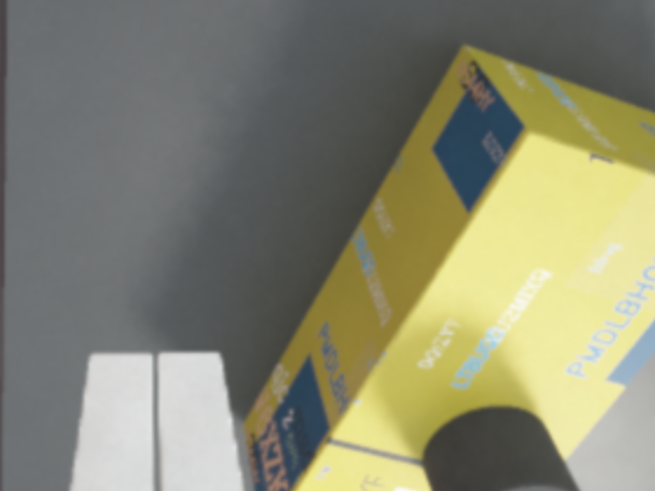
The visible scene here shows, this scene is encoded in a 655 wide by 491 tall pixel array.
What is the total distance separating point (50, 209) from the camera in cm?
32.8

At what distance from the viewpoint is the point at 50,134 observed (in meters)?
0.312

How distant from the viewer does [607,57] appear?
33.7 centimetres

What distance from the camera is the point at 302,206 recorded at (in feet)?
1.141

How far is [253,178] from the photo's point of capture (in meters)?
0.337

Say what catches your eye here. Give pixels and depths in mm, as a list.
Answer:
- box [485, 300]: 310 mm

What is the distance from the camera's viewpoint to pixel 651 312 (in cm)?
32.5

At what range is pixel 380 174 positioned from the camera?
346 mm
